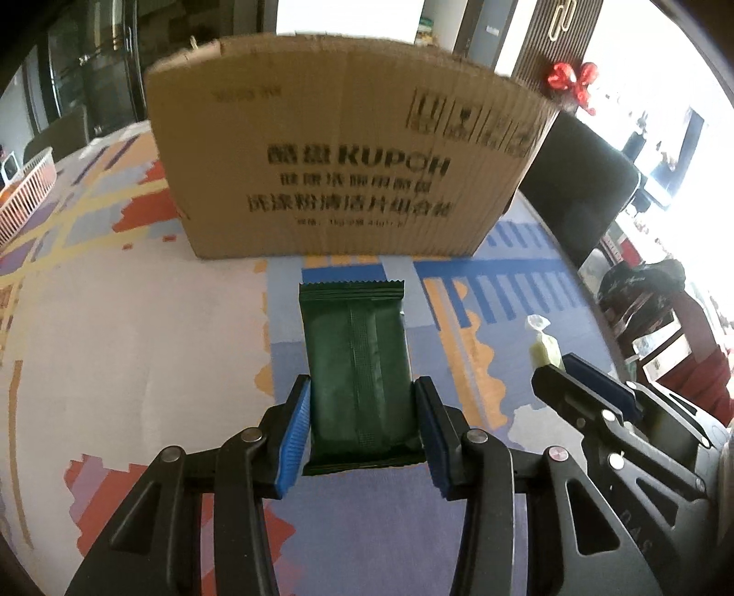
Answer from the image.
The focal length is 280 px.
Operator: i wonder if the dark green snack packet is wider than 0.06m
True or false?
Robot: false
Operator: Give me the range from the camera to the patterned cloth.
Robot: Estimated at 0.149m.
Operator: How far is the cardboard box from where the picture was taken?
Robot: Roughly 0.123m from the viewpoint.
Operator: Between the patterned cloth located at (133,346) and the dark green snack packet located at (363,408), what's the distance?
Robot: About 0.167m apart.
